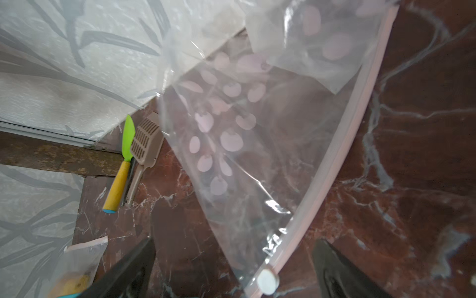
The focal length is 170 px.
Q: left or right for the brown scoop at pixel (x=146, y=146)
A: It's left for the brown scoop at pixel (x=146, y=146).
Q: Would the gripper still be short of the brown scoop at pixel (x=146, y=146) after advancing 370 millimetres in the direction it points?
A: No
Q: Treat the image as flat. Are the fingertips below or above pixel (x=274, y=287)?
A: In the image, the fingertips are above pixel (x=274, y=287).
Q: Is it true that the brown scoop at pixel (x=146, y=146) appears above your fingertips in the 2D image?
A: Yes.
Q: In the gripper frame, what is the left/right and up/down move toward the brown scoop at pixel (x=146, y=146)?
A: It's 167 millimetres left and 49 millimetres down in the gripper's frame.
